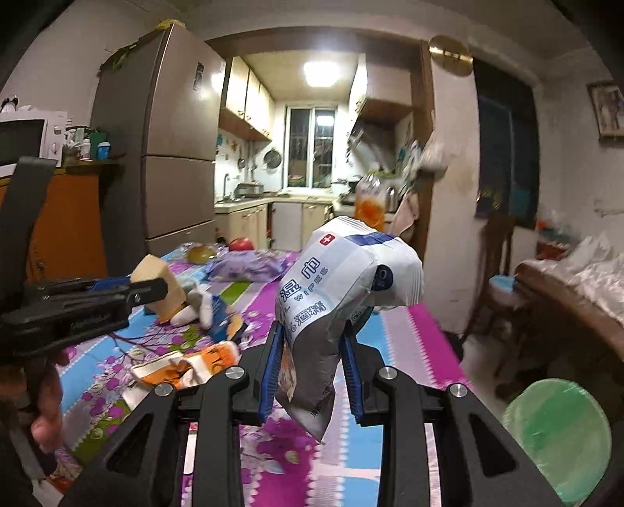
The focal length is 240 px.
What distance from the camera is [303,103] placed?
3.054m

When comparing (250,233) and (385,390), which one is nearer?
(385,390)

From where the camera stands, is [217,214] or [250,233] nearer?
[217,214]

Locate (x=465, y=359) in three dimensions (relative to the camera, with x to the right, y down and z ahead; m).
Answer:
(1.032, 0.626, 1.275)

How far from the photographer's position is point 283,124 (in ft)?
10.331

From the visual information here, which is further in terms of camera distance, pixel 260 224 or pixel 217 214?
pixel 260 224

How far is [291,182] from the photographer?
3557 millimetres

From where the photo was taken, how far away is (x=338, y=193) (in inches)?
132.70

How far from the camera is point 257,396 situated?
0.067 m

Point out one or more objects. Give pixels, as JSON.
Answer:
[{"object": "green-lidded bin", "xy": [558, 433]}]

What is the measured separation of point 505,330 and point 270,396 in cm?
210.0

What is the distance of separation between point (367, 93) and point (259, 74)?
1557 millimetres

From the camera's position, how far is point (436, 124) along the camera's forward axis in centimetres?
115.2

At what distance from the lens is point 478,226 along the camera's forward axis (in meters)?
1.333

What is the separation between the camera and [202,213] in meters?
1.189

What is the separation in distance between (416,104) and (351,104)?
147.3 centimetres

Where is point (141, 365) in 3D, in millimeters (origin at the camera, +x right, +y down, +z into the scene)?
(-198, 116, 209)

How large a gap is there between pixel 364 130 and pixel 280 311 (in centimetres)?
236.8
